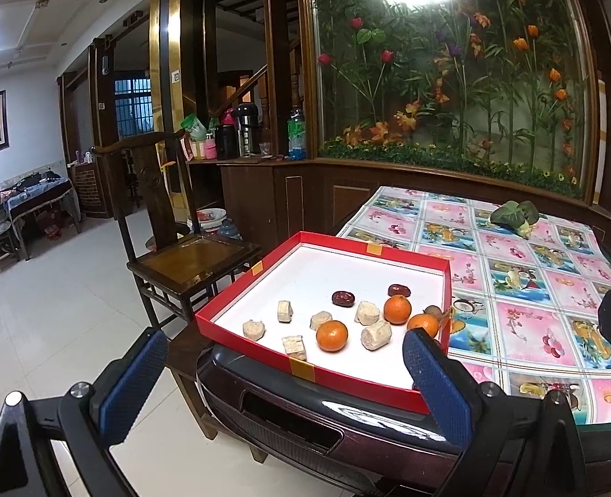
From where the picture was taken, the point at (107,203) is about 3.02 m away.
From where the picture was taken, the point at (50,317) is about 1.29 m away.
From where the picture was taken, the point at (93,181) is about 2.93 m away.
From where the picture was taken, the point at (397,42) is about 1.20 m away.
